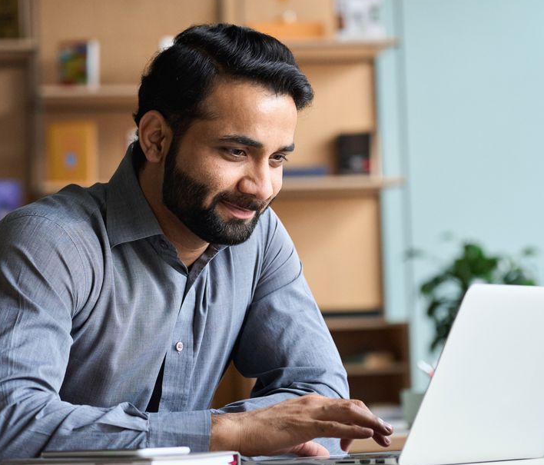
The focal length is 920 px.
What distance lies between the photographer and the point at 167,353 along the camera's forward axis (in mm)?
1523

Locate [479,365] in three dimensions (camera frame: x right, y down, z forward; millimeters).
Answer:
(240, 153, 1057)

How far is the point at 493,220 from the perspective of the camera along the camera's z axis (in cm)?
407

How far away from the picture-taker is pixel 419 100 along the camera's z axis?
4.09m

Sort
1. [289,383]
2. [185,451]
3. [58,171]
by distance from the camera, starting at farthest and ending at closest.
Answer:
[58,171] → [289,383] → [185,451]

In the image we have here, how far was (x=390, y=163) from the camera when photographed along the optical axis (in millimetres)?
4094

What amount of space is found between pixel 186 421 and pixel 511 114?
127 inches

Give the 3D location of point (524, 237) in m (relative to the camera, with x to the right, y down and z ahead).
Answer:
(1.12, 0.02, 4.07)

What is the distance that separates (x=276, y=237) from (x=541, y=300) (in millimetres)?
751

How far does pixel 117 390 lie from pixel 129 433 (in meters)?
0.30

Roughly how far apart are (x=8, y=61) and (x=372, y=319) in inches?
75.2

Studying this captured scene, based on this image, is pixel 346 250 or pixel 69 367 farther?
pixel 346 250

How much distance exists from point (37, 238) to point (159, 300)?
0.83ft

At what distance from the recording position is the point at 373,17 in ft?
12.7

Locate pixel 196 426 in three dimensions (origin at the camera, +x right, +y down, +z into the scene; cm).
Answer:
(-10, 25, 120)

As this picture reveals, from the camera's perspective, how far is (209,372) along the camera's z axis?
1.62m

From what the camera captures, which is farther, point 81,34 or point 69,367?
point 81,34

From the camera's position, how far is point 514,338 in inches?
42.5

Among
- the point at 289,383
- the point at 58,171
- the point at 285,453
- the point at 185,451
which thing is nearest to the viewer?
the point at 185,451

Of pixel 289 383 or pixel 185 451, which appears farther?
pixel 289 383

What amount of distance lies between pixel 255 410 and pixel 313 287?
273 cm

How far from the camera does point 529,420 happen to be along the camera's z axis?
1.18m

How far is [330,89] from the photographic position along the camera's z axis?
4.01m
